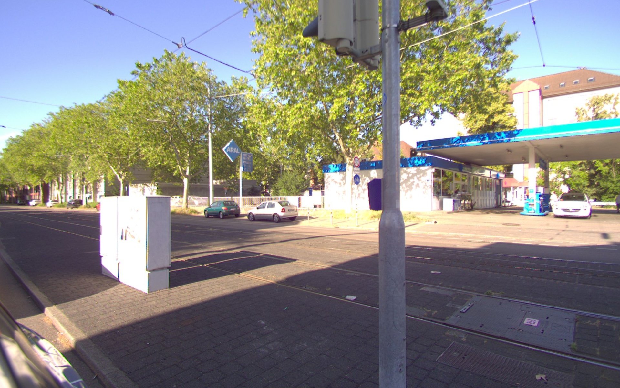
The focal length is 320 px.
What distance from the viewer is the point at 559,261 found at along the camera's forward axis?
668 centimetres

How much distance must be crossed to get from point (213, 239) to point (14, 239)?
7692 millimetres

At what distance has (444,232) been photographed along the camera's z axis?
14.3m

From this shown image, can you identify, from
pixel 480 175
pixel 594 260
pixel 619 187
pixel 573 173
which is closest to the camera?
pixel 594 260

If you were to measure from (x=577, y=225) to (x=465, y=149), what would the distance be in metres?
9.11

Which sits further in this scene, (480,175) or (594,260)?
(480,175)

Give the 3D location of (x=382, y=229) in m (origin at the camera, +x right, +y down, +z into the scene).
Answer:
(3.88, 1.81, 16.27)

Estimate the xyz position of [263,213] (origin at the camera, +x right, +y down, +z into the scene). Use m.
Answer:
(-2.90, 1.38, 22.18)

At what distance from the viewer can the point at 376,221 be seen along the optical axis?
19500 millimetres

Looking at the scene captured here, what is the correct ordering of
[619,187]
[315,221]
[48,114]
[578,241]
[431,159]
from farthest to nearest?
1. [48,114]
2. [619,187]
3. [431,159]
4. [315,221]
5. [578,241]

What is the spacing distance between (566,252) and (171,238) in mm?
9110

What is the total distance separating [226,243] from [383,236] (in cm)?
612

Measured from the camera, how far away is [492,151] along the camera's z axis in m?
24.0

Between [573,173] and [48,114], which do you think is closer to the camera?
[573,173]

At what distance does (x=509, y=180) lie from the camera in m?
48.5

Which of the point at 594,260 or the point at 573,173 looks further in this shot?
the point at 573,173

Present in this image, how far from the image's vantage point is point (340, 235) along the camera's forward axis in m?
12.2

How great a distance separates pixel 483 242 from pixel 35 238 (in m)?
16.0

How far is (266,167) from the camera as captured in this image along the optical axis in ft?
188

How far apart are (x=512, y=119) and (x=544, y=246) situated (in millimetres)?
47762

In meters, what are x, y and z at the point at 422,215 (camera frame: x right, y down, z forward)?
(7.88, 1.49, 21.59)

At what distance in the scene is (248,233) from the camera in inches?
513

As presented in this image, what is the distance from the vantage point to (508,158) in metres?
28.3
